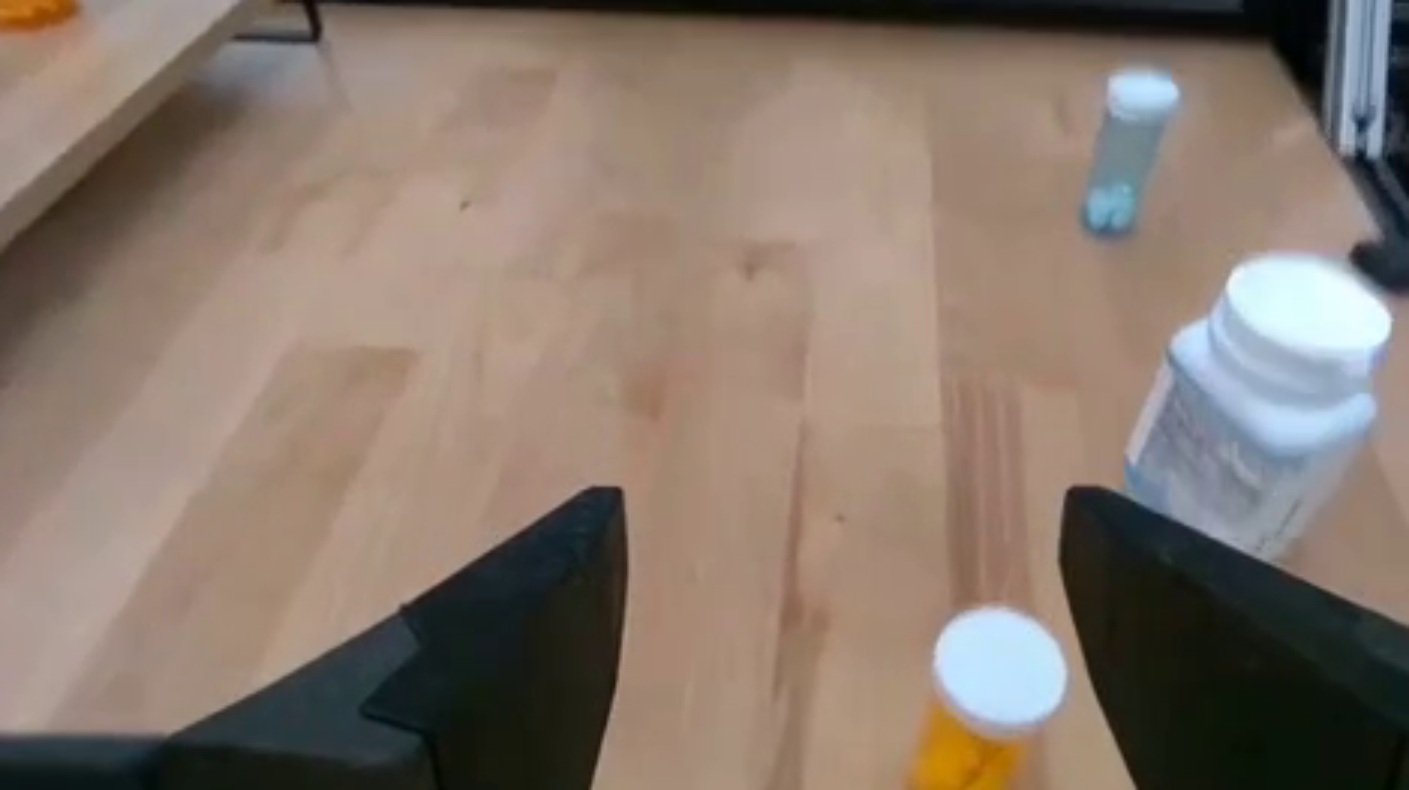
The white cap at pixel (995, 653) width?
1.0 in
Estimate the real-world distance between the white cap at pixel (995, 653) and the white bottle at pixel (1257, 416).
4.0 in
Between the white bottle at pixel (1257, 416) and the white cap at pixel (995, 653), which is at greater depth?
the white bottle
